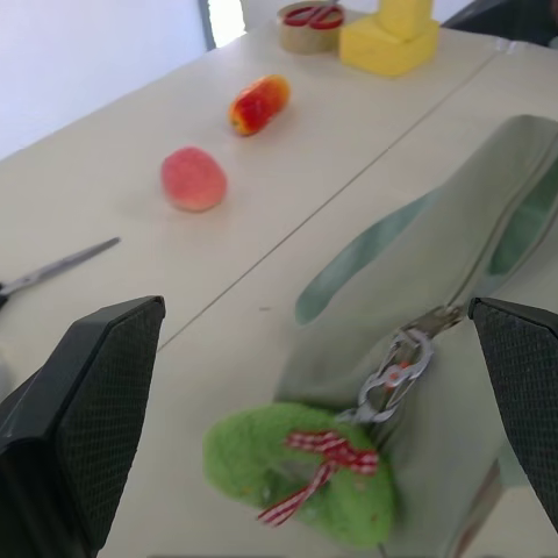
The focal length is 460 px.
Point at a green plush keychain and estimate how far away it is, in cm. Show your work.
Pixel: (306, 469)
Endpoints: (204, 440), (395, 494)
Apparent size = √((395 − 204)² + (494 − 440)²) = 198 px
Actual size ≈ 7.1 cm
Distance from the camera = focal length × actual size ÷ apparent size = 460 × 7.1 ÷ 198 = 16.5 cm
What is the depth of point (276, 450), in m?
0.158
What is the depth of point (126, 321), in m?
0.081
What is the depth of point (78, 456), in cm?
6.3
